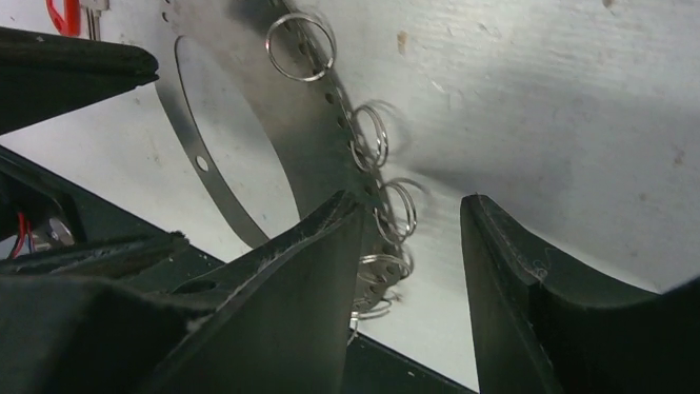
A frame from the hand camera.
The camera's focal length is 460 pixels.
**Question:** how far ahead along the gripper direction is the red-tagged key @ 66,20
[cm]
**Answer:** 11.2 centimeters

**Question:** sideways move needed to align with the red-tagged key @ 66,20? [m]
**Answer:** left 0.175 meters

